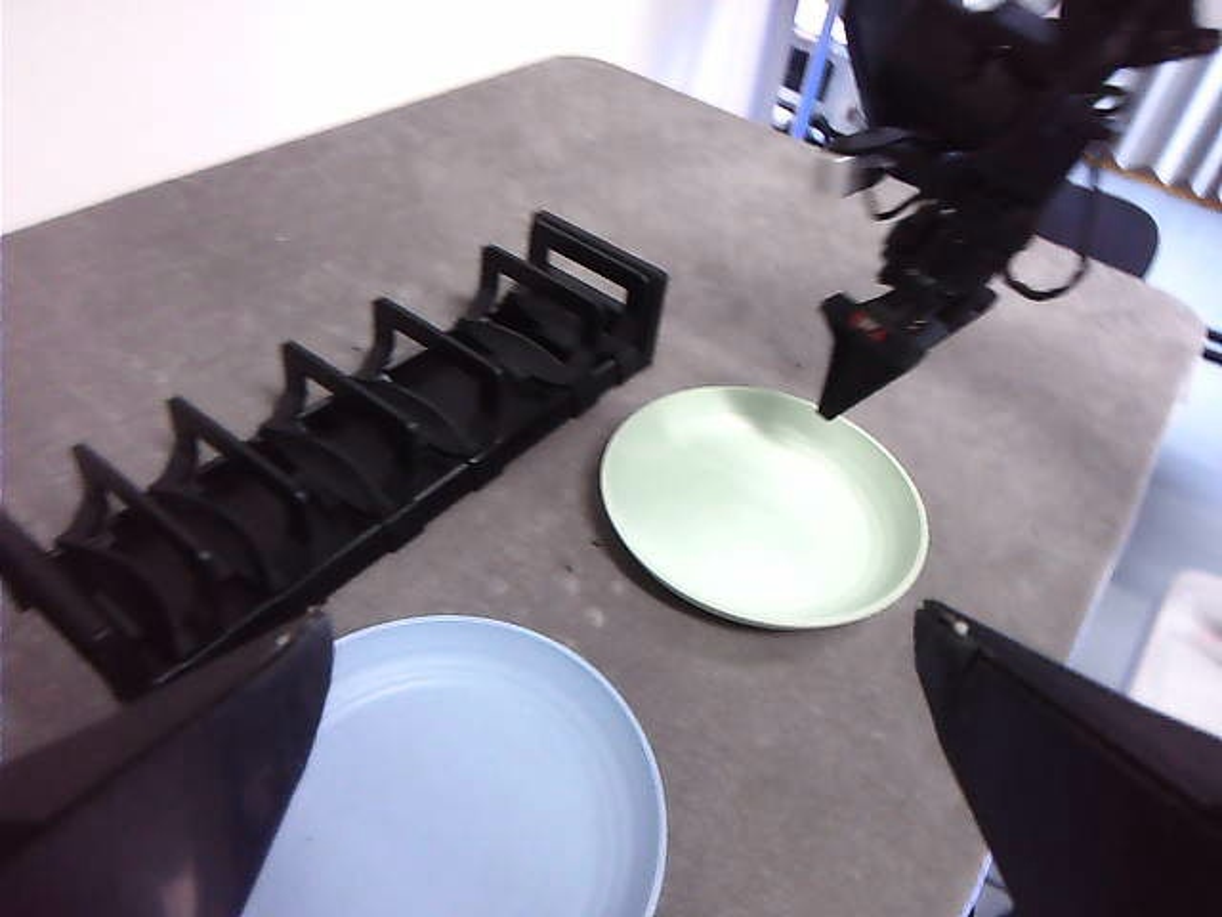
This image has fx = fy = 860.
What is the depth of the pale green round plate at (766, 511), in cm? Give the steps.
True size ≈ 19.9 cm
Edges: (614, 437), (914, 580)
Apparent size = sqrt((914 - 614)^2 + (580 - 437)^2) = 332 px
Depth = focal length * true size / apparent size = 860 * 19.9 / 332 = 51.5 cm
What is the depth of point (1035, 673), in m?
0.10
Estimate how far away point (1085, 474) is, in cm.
61.5
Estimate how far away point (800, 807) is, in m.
0.41
